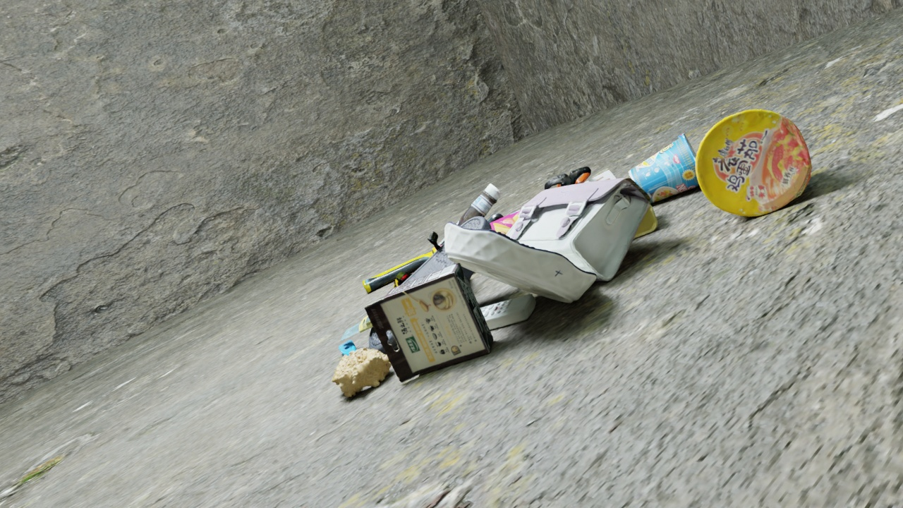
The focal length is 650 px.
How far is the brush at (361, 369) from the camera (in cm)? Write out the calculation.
Edges: (332, 382), (388, 359)
True size across the view ≈ 9.0 cm
Apparent size = sqrt((388 - 332)^2 + (382 - 359)^2) = 61 px
Depth = focal length * true size / apparent size = 650 * 9.0 / 61 = 95.9 cm
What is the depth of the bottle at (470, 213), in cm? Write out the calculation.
Edges: (434, 250), (499, 190)
True size across the view ≈ 19.0 cm
Apparent size = sqrt((499 - 434)^2 + (250 - 190)^2) = 88 px
Depth = focal length * true size / apparent size = 650 * 19.0 / 88 = 140.3 cm
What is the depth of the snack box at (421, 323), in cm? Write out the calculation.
Edges: (383, 348), (478, 303)
True size across the view ≈ 13.3 cm
Apparent size = sqrt((478 - 383)^2 + (348 - 303)^2) = 105 px
Depth = focal length * true size / apparent size = 650 * 13.3 / 105 = 82.3 cm
